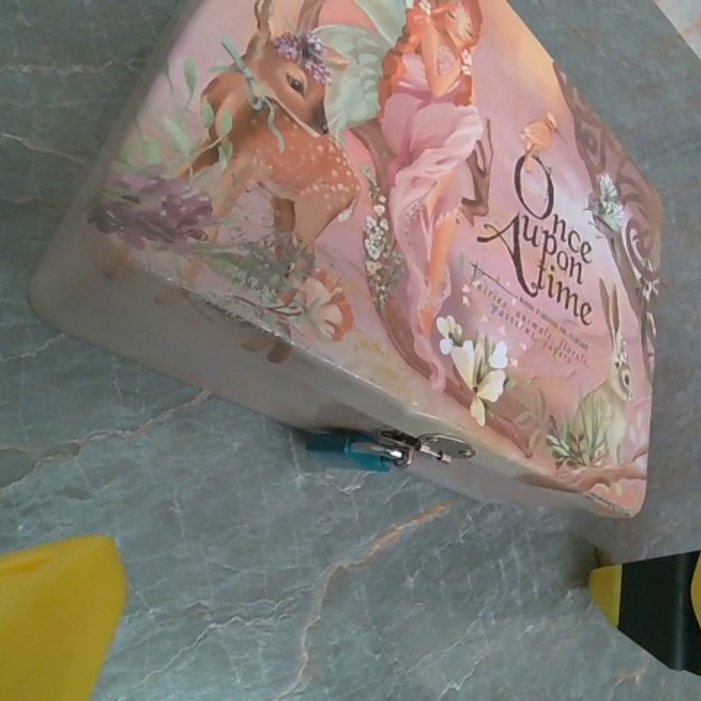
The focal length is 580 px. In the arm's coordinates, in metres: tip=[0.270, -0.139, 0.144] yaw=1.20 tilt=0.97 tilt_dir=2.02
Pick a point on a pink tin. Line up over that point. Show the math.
Pink tin: at (422, 219)
Where the gripper would land: (124, 516)
Gap right in the picture ≈ 0.054 m
Gap up in the picture ≈ 0.092 m
Picture right, in the arm's axes = (cos(yaw), sin(yaw)) = (cos(1.20), sin(1.20)) = (0.362, 0.932)
Picture up, in the arm's axes = (-sin(yaw), cos(yaw)) = (-0.932, 0.362)
Move = gap right × picture right + gap up × picture up = 0.054 × (0.362, 0.932) + 0.092 × (-0.932, 0.362) = (-0.066, 0.084) m
New position = tip + move = (0.270, -0.139) + (-0.066, 0.084) = (0.204, -0.055) m
Length of the move = √((-0.066)² + 0.084²) = 0.107 m
Lined up before the move (within 0.02 m)? 0.107 ≥ 0.02, so no
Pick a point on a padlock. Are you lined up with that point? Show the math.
Padlock: at (357, 449)
Where the gripper would land: (124, 516)
Gap right in the picture ≈ 0.066 m
Gap up in the picture ≈ 0.023 m
Picture right, in the arm's axes = (cos(yaw), sin(yaw)) = (cos(1.20), sin(1.20)) = (0.362, 0.932)
Picture up, in the arm's axes = (-sin(yaw), cos(yaw)) = (-0.932, 0.362)
Move = gap right × picture right + gap up × picture up = 0.066 × (0.362, 0.932) + 0.023 × (-0.932, 0.362) = (0.002, 0.070) m
New position = tip + move = (0.270, -0.139) + (0.002, 0.070) = (0.272, -0.069) m
Length of the move = √(0.002² + 0.070²) = 0.070 m
Lined up (within 0.02 m)? 0.070 ≥ 0.02, so no
